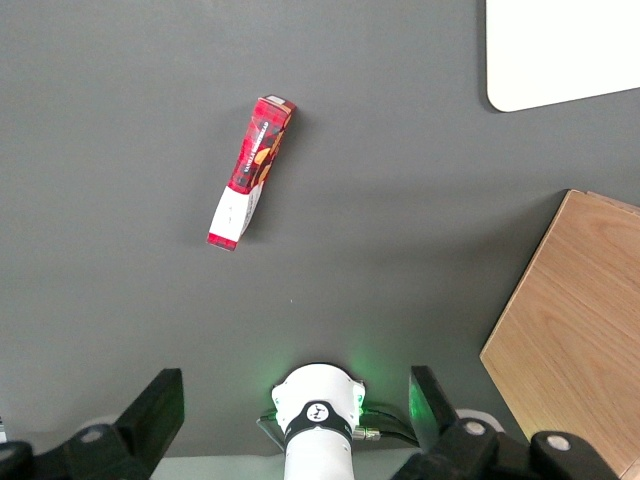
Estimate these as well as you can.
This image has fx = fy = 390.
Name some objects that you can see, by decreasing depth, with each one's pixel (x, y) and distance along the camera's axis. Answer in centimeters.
wooden box: [563, 353], 54.3 cm
white board: [540, 52], 53.4 cm
red and white box: [271, 115], 49.0 cm

